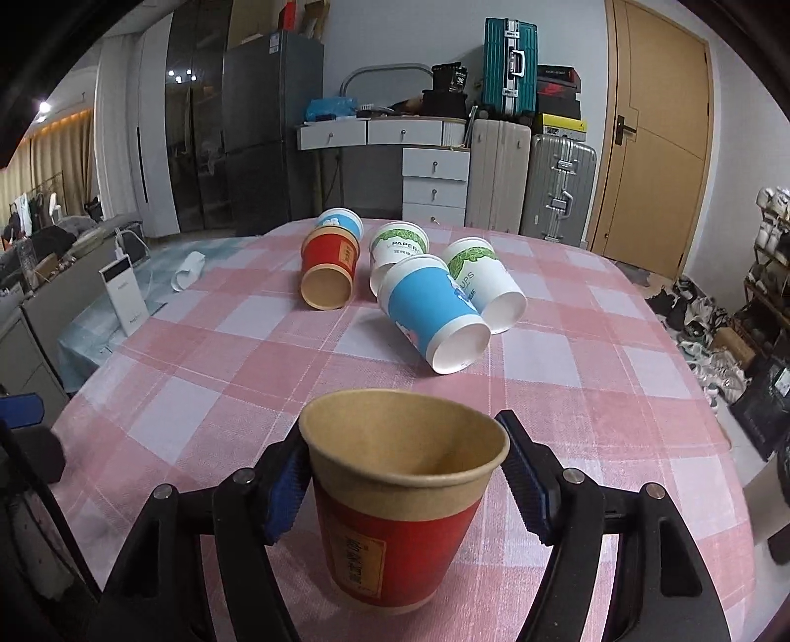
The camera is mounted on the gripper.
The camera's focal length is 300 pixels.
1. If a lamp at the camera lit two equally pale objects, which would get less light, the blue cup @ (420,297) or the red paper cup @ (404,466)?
The blue cup.
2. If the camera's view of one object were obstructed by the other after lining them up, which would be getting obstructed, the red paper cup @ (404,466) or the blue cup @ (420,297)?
The blue cup.
